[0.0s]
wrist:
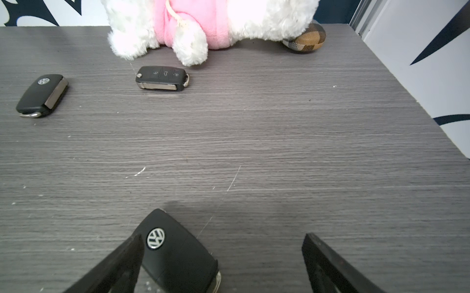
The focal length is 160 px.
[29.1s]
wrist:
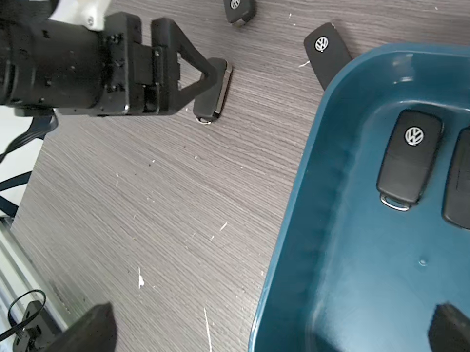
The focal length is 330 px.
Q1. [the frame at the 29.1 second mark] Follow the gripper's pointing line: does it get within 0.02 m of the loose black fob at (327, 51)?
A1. No.

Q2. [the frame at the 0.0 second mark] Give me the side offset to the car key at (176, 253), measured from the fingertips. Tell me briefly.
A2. For the car key at (176, 253): 0.037 m left.

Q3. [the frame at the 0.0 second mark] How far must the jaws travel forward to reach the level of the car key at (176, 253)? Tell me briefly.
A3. Something like 0.009 m.

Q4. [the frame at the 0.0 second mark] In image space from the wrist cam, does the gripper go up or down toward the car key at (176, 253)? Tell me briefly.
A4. Head down to aim at the car key at (176, 253).

